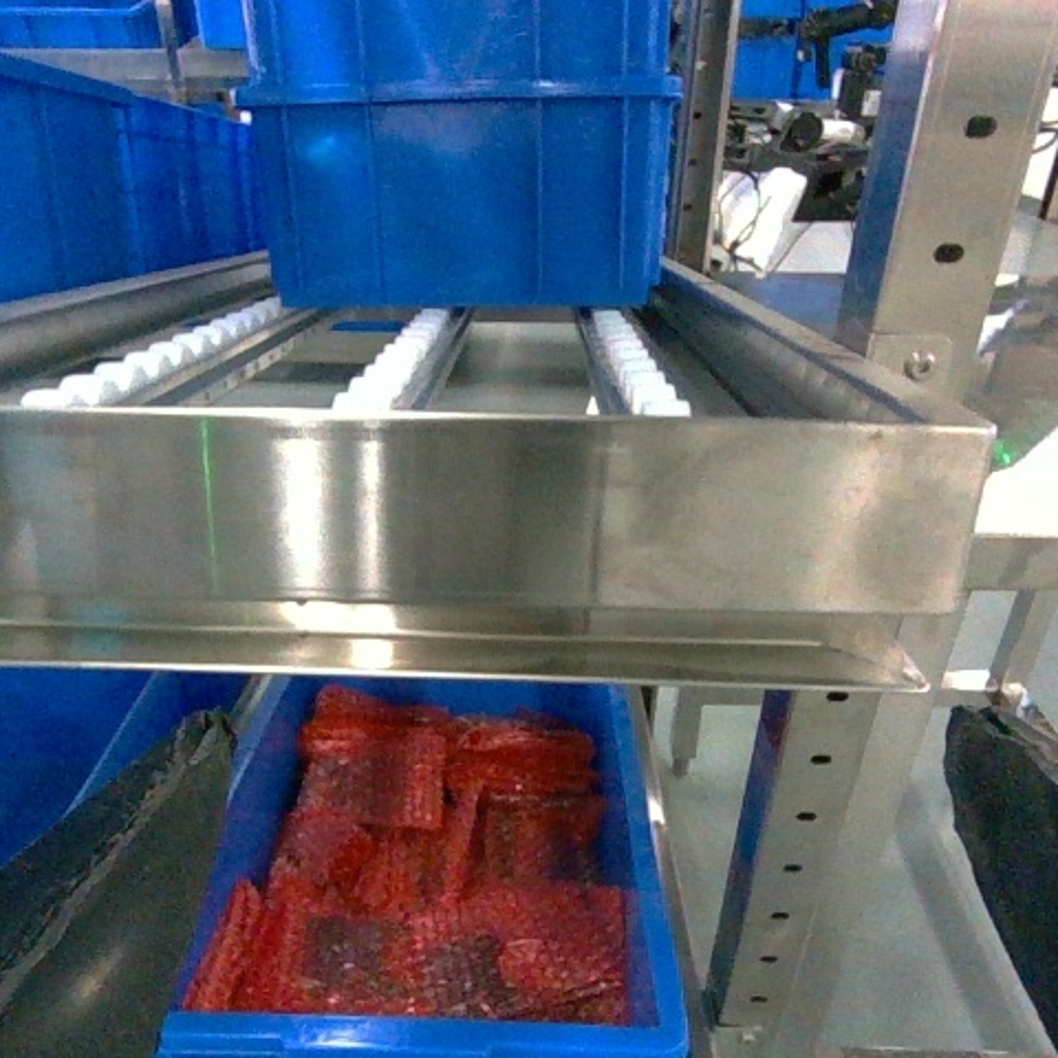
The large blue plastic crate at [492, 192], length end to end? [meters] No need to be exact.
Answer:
around 0.33 m
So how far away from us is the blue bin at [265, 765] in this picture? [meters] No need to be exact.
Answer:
0.81 m, roughly.
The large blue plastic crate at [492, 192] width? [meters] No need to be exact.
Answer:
It measures about 0.16 m.
